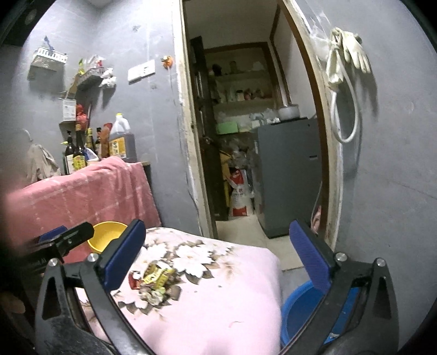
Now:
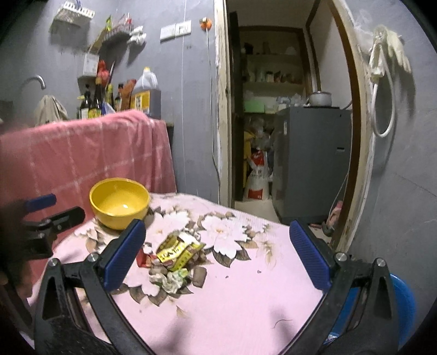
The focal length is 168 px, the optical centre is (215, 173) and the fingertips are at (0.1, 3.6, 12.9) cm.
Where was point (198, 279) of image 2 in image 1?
[174, 294]
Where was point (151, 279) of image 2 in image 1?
[140, 296]
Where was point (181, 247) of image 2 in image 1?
[159, 272]
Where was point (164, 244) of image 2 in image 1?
[147, 271]
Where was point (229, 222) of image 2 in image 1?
[198, 249]
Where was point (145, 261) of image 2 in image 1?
[136, 284]
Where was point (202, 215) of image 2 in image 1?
[176, 246]
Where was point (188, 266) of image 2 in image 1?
[167, 286]
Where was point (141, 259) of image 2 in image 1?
[133, 283]
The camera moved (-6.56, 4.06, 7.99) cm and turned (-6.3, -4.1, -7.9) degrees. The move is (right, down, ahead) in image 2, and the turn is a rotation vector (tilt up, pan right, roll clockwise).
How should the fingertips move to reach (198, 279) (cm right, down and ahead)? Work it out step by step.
Same point in image 1: (174, 294)
Lens distortion: too large to triangulate
Depth ~ 21.0 cm
Right of the camera ~ -2.5 cm
Down from the camera ~ 15.5 cm
Offset = (right, down, depth) - fingertips = (-2.5, 15.5, 21.0) - (0.1, 3.6, 12.9) = (-2.6, 11.9, 8.1) cm
Between the fingers? no
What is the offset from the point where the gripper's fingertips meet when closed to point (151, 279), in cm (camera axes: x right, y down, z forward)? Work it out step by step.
Same point in image 1: (140, 296)
Lens distortion: too large to triangulate
Depth ~ 19.3 cm
Right of the camera ~ -9.2 cm
Down from the camera ~ 15.1 cm
Offset = (right, down, depth) - fingertips = (-9.2, 15.1, 19.3) - (0.1, 3.6, 12.9) = (-9.3, 11.5, 6.4) cm
Between the fingers? no
